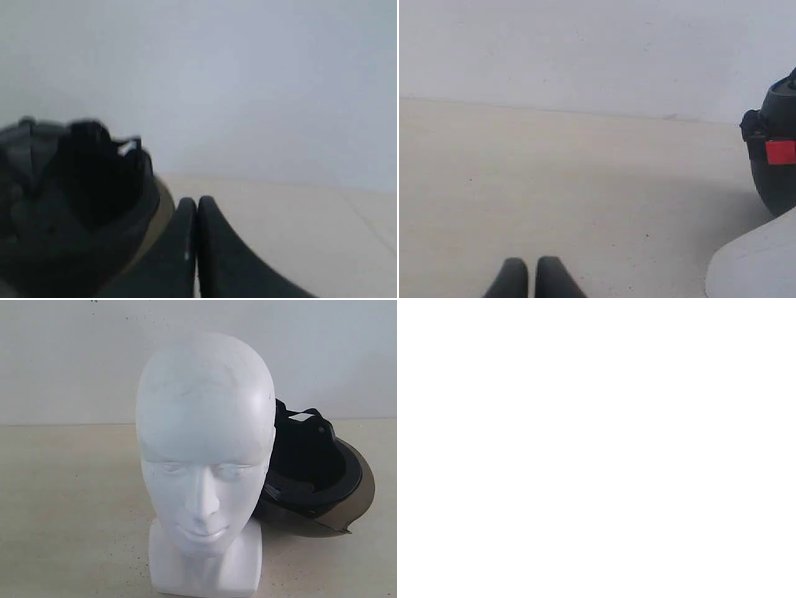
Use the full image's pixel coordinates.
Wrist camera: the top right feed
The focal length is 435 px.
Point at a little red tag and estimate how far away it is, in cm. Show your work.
Location: (781, 152)
Edges: (781, 140), (781, 164)
Apparent size = 164 - 140 = 24 px
True size ~ 2.1 cm
Distance from the camera = focal length * true size / apparent size = 435 * 2.1 / 24 = 38.1 cm
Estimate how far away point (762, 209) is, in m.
0.53
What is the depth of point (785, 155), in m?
0.38
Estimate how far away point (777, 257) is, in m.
0.31
